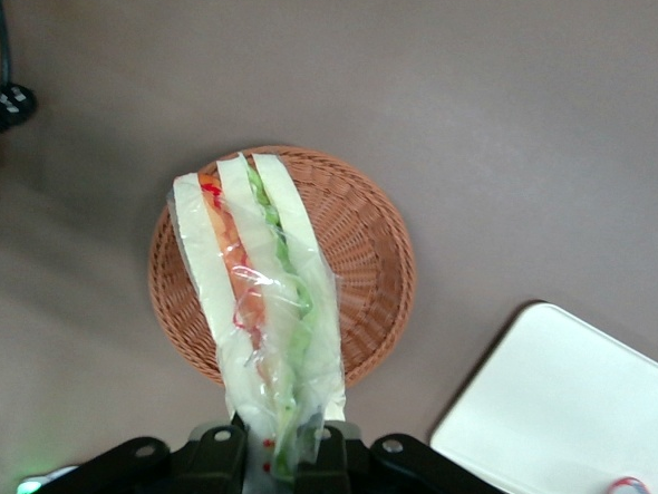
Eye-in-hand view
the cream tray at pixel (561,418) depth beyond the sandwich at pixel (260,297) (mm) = 431
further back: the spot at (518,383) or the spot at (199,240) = spot at (518,383)
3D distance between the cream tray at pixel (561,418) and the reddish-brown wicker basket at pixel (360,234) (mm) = 385
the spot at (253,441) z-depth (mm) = 124
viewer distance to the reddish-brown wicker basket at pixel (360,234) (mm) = 509
